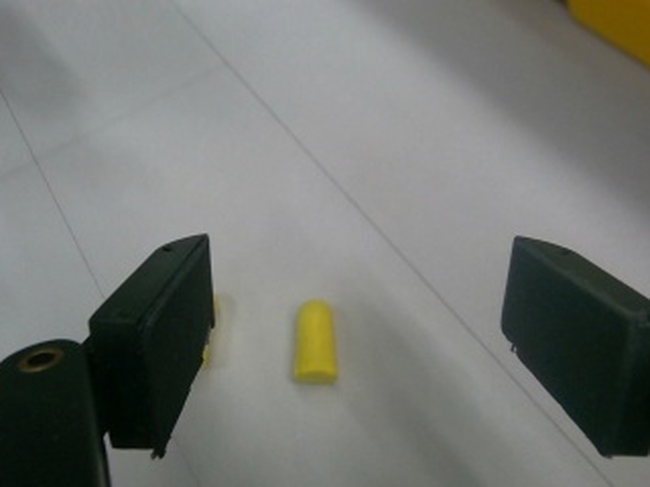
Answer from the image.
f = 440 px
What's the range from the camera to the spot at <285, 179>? 17.1 cm
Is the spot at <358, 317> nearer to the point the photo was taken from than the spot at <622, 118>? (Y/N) Y
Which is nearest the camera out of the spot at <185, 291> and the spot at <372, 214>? The spot at <185, 291>
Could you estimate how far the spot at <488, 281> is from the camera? 14.9 cm
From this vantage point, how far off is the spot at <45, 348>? 6.6 cm
